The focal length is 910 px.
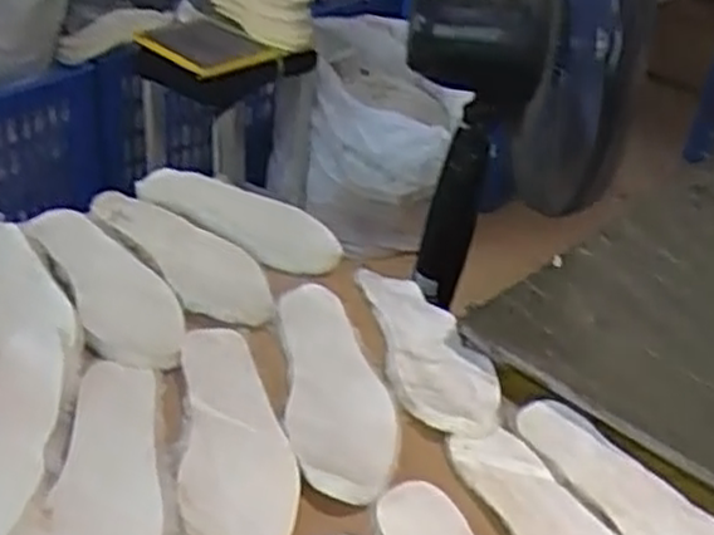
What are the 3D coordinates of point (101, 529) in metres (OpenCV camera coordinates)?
(-0.187, 0.192, 0.668)

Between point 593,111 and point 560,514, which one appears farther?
point 593,111

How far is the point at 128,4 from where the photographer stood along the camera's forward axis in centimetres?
192.5

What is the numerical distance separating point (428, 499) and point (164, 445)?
222 millimetres

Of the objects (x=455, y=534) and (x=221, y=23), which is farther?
(x=221, y=23)

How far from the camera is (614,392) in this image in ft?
2.669

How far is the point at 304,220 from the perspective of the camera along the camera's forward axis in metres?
1.018

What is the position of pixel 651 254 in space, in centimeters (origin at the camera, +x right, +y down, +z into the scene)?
(34.6, -1.5, 106.6)

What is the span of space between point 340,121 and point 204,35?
32.7cm

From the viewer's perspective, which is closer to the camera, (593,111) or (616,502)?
(616,502)

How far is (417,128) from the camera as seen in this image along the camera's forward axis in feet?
6.317

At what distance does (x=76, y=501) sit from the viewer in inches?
26.78

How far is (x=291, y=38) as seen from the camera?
180.8 cm

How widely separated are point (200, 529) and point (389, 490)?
154 mm

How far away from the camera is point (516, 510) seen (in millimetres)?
745

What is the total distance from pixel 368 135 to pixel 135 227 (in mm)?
1019

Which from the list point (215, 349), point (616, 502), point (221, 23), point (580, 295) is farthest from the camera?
point (221, 23)

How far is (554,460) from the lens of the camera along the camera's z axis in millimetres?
787

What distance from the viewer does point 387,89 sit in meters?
2.144

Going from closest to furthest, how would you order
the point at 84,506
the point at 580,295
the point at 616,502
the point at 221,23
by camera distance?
the point at 84,506, the point at 616,502, the point at 580,295, the point at 221,23

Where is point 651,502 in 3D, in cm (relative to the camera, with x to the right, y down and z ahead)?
(24.4, 19.5, 75.3)

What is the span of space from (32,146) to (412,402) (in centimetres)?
124.7

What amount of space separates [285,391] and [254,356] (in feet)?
0.213
